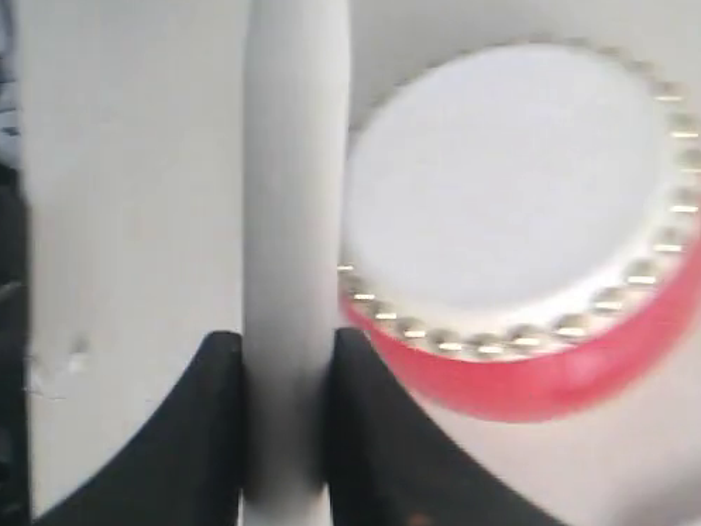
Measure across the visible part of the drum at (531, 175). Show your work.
Real size ≈ 13.6 cm
Edges: (522, 420), (537, 39)
Apparent size = √((537 - 522)² + (420 - 39)²) = 381 px
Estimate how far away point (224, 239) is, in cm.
40.6
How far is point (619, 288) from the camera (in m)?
0.203
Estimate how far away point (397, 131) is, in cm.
25.8
